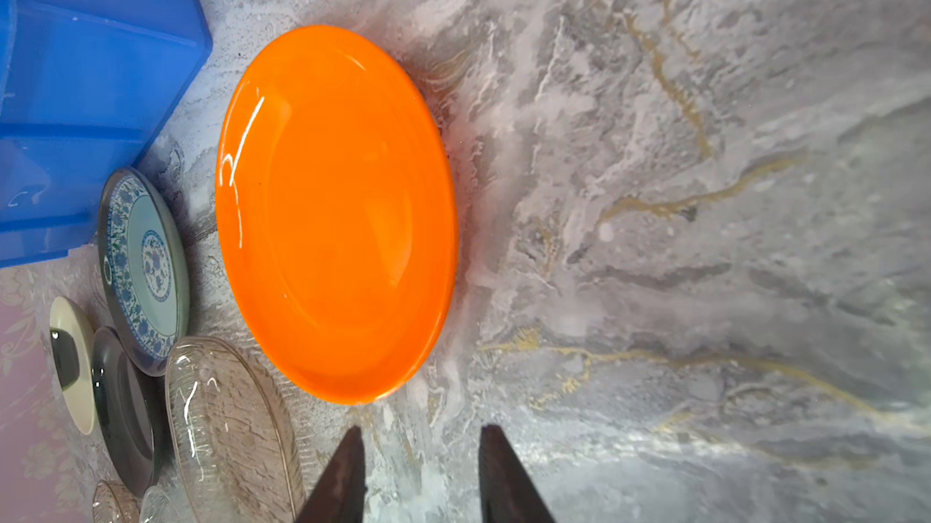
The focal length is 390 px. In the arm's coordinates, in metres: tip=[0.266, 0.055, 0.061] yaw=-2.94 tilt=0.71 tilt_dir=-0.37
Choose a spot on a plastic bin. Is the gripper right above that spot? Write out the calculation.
Plastic bin: pixel (57, 41)
Where the gripper would land: (510, 366)
Gap right in the picture ≈ -0.191 m
Gap up in the picture ≈ 0.123 m
Picture right, in the arm's axes = (cos(yaw), sin(yaw)) = (cos(-2.94), sin(-2.94)) = (-0.980, -0.200)
Picture up, in the arm's axes = (-sin(yaw), cos(yaw)) = (0.200, -0.980)
Move = gap right × picture right + gap up × picture up = -0.191 × (-0.980, -0.200) + 0.123 × (0.200, -0.980) = (0.212, -0.082) m
Goal = tip + move = (0.266, 0.055) + (0.212, -0.082) = (0.478, -0.027) m
Distance to move = √(0.212² + (-0.082)²) = 0.227 m
Lined up (within 0.02 m)? 0.227 ≥ 0.02, so no
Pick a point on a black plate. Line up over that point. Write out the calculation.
Black plate: pixel (129, 398)
Where the gripper would land: (510, 366)
Gap right in the picture ≈ -0.376 m
Gap up in the picture ≈ -0.127 m
Picture right, in the arm's axes = (cos(yaw), sin(yaw)) = (cos(-2.94), sin(-2.94)) = (-0.980, -0.200)
Picture up, in the arm's axes = (-sin(yaw), cos(yaw)) = (0.200, -0.980)
Move = gap right × picture right + gap up × picture up = -0.376 × (-0.980, -0.200) + (-0.127) × (0.200, -0.980) = (0.343, 0.200) m
Goal = tip + move = (0.266, 0.055) + (0.343, 0.200) = (0.609, 0.255) m
Distance to move = √(0.343² + 0.200²) = 0.397 m
Lined up to begin with (within 0.02 m)? 0.397 ≥ 0.02, so no
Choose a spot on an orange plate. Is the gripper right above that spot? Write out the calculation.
Orange plate: pixel (335, 196)
Where the gripper would land: (510, 366)
Gap right in the picture ≈ -0.085 m
Gap up in the picture ≈ 0.057 m
Picture right, in the arm's axes = (cos(yaw), sin(yaw)) = (cos(-2.94), sin(-2.94)) = (-0.980, -0.200)
Picture up, in the arm's axes = (-sin(yaw), cos(yaw)) = (0.200, -0.980)
Move = gap right × picture right + gap up × picture up = -0.085 × (-0.980, -0.200) + 0.057 × (0.200, -0.980) = (0.095, -0.039) m
Goal = tip + move = (0.266, 0.055) + (0.095, -0.039) = (0.361, 0.016) m
Distance to move = √(0.095² + (-0.039)²) = 0.103 m
Lined up (within 0.02 m)? 0.103 ≥ 0.02, so no
